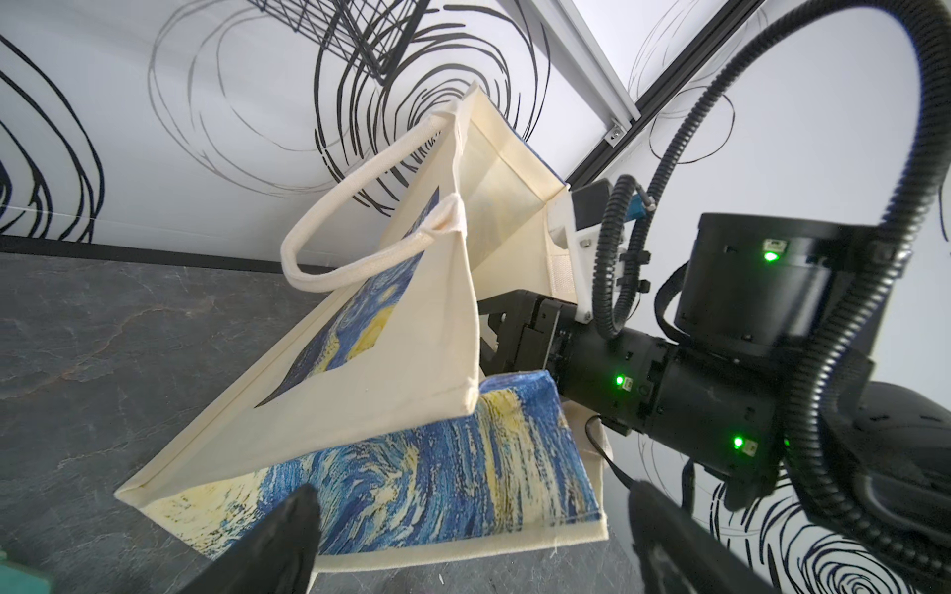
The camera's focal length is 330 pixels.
Operator: Tell me if the tool tip is pointed at the canvas bag near (483, 186) with no more than 4.6 centimetres of miss.
Robot: Yes.
Operator: What's the camera depth reading for the canvas bag near (483, 186) (cm)? Reply in plain English.
Robot: The depth of the canvas bag near (483, 186) is 40.4 centimetres.
